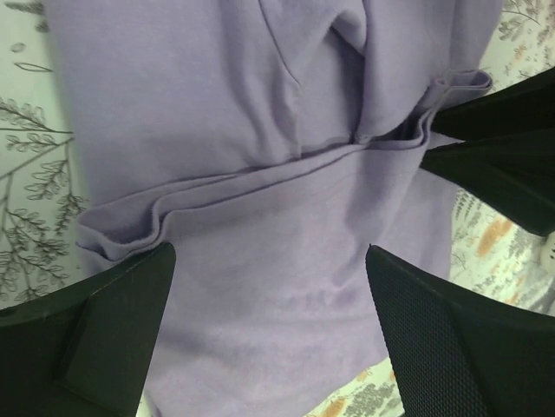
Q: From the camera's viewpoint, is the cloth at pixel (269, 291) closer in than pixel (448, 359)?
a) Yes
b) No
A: b
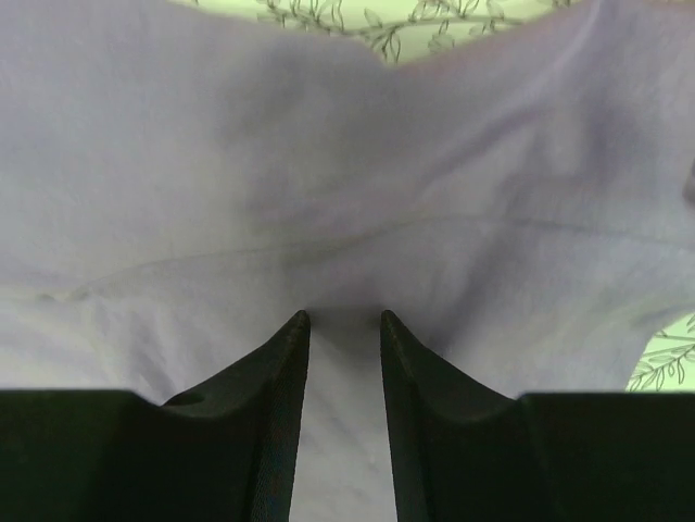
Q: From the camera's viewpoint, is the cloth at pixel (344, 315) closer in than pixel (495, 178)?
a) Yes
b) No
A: b
